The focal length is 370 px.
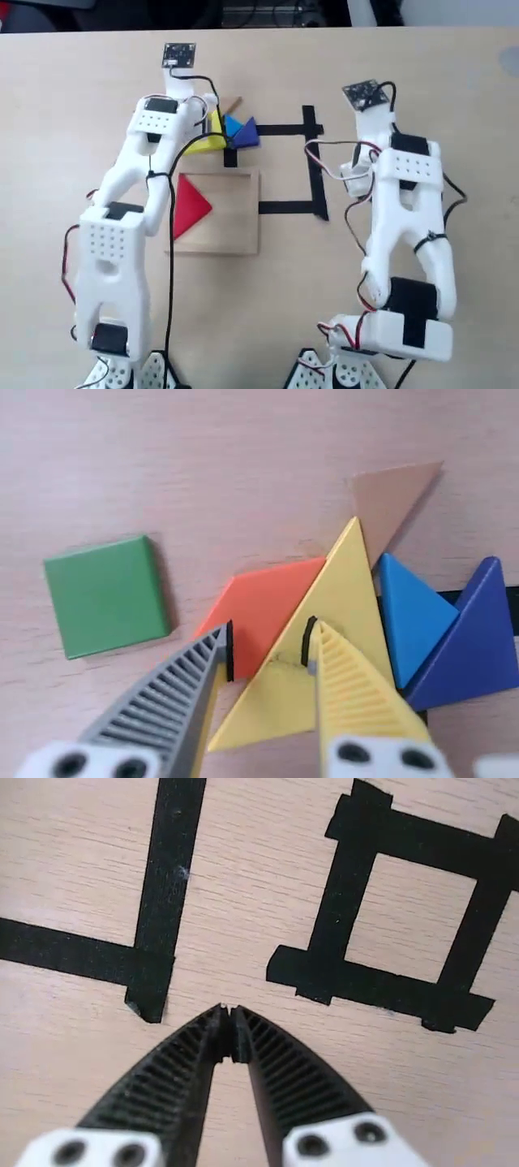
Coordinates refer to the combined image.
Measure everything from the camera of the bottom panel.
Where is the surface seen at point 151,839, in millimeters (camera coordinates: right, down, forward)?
(-45, -55, 159)

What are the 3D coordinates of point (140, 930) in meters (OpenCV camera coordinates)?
(-0.052, -0.017, 0.167)

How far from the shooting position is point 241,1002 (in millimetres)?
180

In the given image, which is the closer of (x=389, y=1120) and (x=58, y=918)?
(x=58, y=918)

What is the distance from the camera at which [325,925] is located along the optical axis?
0.174 m

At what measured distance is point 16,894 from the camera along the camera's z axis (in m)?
0.160

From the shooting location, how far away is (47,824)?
0.154 m

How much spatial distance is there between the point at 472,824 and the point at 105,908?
0.558 ft

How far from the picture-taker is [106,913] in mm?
165

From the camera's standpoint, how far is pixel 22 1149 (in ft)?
0.624

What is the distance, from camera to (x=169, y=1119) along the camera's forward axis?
0.272 ft

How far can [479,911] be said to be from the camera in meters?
0.179

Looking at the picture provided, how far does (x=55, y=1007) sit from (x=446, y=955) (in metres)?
0.190

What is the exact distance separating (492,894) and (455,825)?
3.8cm

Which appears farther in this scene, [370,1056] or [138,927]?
[370,1056]

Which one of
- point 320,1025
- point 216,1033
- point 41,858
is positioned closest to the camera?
point 216,1033

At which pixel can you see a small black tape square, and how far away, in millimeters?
(405,940), 179 millimeters

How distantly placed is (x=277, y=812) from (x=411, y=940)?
8.7 cm
